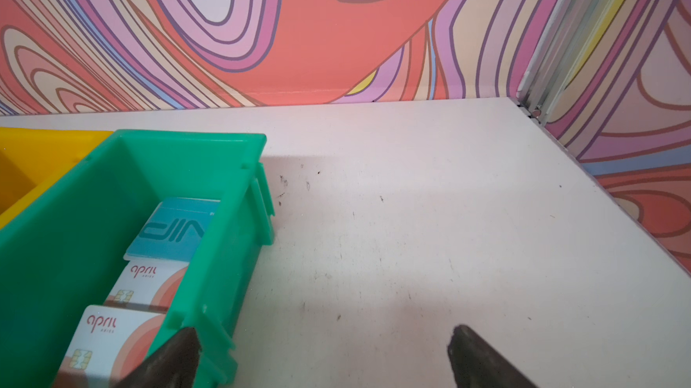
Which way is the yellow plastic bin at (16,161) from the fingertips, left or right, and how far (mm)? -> Left: 258mm.
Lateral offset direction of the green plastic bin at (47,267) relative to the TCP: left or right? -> Left.
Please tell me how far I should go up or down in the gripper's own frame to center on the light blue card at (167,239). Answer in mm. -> Down: 33mm.
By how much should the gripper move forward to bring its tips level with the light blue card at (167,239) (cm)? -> Approximately 10.2cm.
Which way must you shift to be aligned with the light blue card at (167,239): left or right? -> Left.
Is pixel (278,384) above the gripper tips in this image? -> No.
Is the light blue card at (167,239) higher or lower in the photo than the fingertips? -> Higher.
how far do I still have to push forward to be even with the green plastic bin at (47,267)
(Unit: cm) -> Approximately 5.5cm.
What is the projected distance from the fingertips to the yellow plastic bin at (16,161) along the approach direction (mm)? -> Approximately 150mm.
